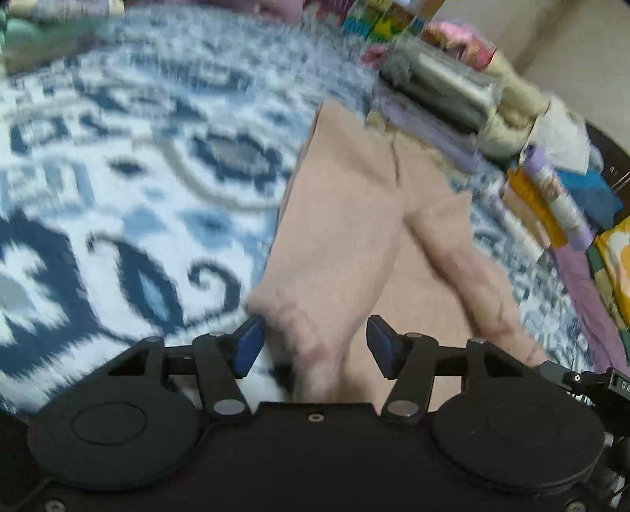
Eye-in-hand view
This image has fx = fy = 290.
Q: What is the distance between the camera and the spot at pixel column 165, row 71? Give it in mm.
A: 318mm.
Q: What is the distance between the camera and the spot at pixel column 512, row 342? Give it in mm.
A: 202mm.
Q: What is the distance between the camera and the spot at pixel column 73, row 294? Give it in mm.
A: 126mm.
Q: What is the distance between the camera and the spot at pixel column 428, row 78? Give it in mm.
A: 451mm.
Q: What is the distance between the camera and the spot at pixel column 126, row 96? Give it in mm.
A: 247mm.
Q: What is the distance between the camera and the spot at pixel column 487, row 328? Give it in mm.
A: 220mm.
